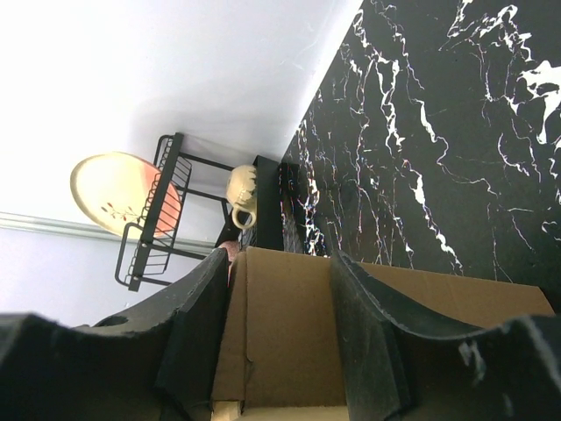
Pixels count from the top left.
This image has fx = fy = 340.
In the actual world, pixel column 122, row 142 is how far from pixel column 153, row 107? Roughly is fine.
121mm.
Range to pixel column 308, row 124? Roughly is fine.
628mm.
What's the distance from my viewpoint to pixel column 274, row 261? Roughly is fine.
148mm.
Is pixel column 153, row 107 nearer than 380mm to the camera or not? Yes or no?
No.
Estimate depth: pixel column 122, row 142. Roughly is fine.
716mm.
